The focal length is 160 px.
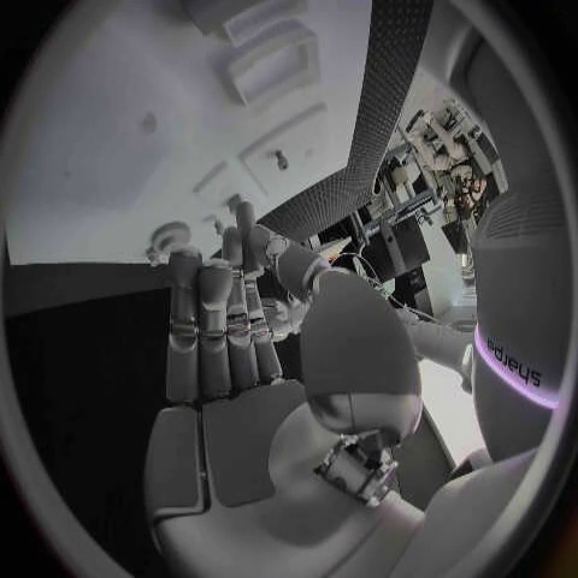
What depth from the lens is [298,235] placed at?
0.58 meters

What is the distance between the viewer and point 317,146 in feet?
0.63

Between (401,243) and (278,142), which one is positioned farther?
(401,243)

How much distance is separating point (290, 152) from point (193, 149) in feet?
0.40

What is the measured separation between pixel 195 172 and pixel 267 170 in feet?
0.32

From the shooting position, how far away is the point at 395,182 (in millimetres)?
985

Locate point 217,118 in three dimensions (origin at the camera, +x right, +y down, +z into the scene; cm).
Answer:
(-5.9, -12.0, 10.5)

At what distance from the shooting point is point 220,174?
167 mm

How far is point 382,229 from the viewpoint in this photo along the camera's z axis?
3.493 feet

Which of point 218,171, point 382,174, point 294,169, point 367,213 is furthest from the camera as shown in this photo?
point 367,213

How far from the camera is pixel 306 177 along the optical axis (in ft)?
0.86

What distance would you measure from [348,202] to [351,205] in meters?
0.04

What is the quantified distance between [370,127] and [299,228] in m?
0.34

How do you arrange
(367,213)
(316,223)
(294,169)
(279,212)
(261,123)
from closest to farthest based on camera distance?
(261,123) → (294,169) → (279,212) → (316,223) → (367,213)

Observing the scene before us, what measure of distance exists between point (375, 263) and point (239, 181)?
48.52 inches

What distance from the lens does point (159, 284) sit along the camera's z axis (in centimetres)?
32.1

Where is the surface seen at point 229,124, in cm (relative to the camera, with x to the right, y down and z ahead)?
(-5.2, -12.3, 11.6)

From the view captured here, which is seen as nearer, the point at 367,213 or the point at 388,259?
the point at 388,259

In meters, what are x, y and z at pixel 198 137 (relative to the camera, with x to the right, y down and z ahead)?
(-0.080, -0.111, 0.111)

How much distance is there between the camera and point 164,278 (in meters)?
0.31

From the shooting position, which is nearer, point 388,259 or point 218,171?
point 218,171

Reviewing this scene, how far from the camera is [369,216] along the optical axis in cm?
168.1

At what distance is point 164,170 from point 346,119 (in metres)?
0.22
